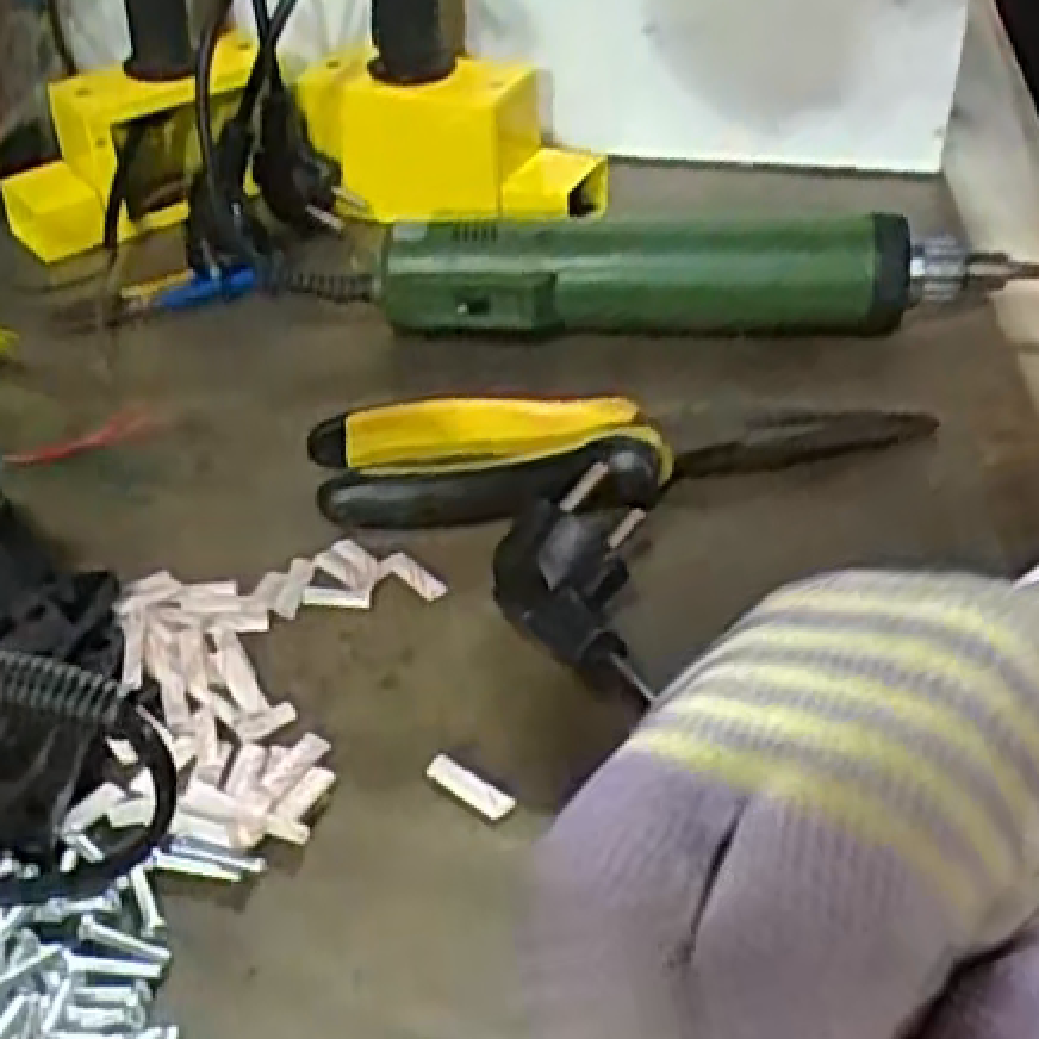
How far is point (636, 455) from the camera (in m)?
0.416
